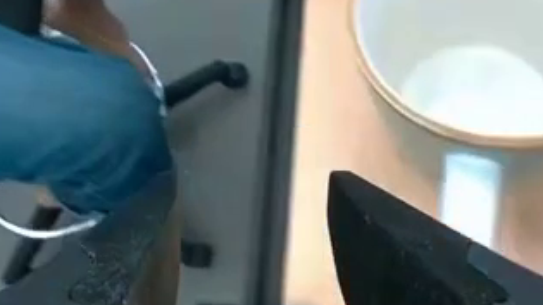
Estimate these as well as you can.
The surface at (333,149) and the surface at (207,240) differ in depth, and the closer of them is the surface at (333,149).
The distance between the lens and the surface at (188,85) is 114.7 centimeters.
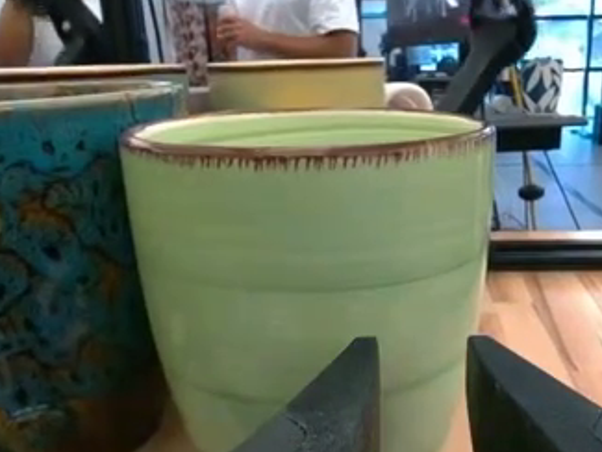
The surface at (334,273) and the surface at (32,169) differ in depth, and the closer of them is the surface at (334,273).
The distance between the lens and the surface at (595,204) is 440.0 centimeters.
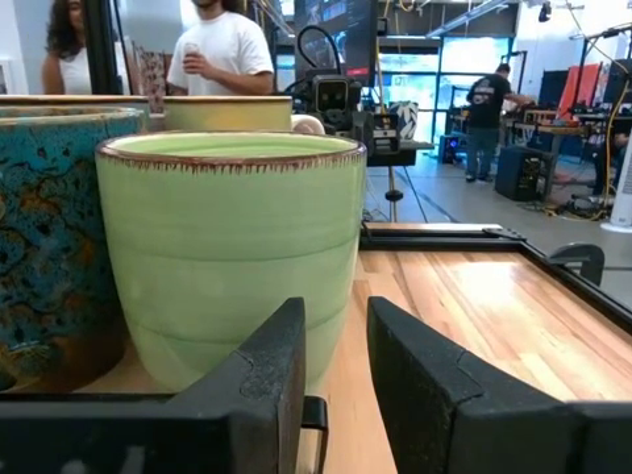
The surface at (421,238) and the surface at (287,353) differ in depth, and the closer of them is the surface at (287,353).
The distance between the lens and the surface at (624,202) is 409.8 centimeters.
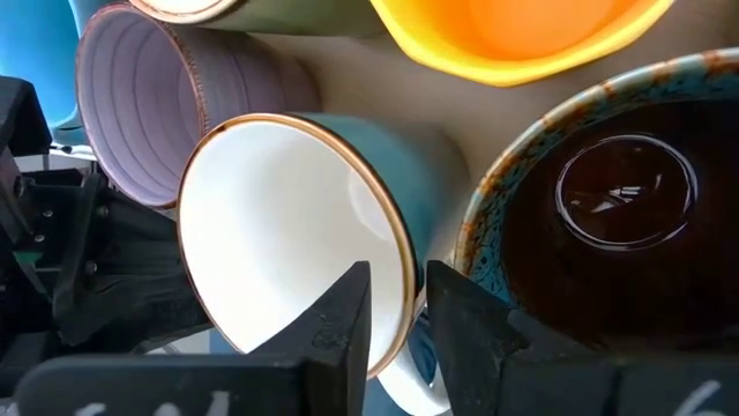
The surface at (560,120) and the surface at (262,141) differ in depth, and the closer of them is the surface at (560,120).
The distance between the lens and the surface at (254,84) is 17.6 centimeters.
